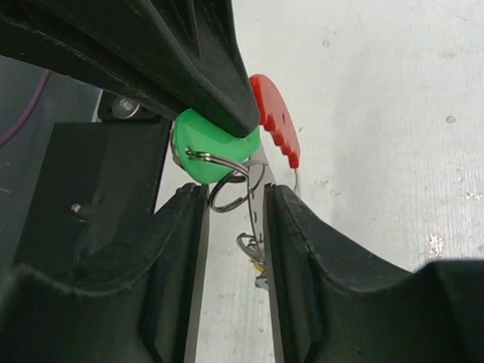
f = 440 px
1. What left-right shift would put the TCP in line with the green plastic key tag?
left 10 mm
